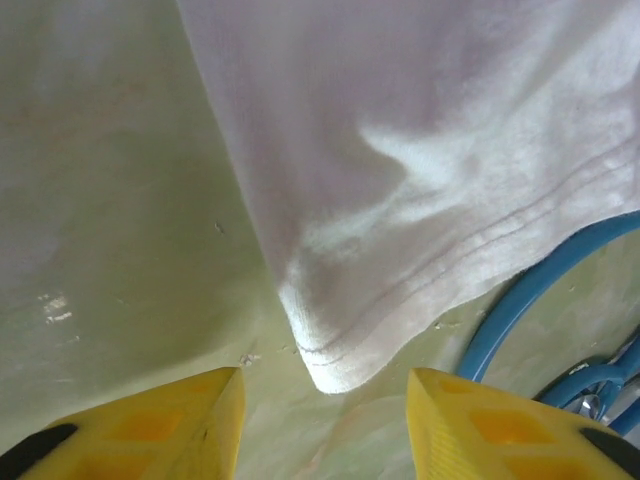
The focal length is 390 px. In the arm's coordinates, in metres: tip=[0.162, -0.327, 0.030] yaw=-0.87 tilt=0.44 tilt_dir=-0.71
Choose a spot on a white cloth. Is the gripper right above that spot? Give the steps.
White cloth: at (421, 145)
Going straight down, the gripper lands at: (304, 331)
Gap right in the picture ≈ 0.030 m
Gap up in the picture ≈ 0.048 m
Picture right, in the arm's axes = (cos(yaw), sin(yaw)) = (cos(-0.87), sin(-0.87)) = (0.645, -0.764)
Picture up, in the arm's axes = (-sin(yaw), cos(yaw)) = (0.764, 0.645)
Move = gap right × picture right + gap up × picture up = 0.030 × (0.645, -0.764) + 0.048 × (0.764, 0.645) = (0.056, 0.008) m
New position = tip + move = (0.162, -0.327) + (0.056, 0.008) = (0.218, -0.319) m
Distance to move = √(0.056² + 0.008²) = 0.057 m
Lined up (within 0.02 m)? 0.057 ≥ 0.02, so no
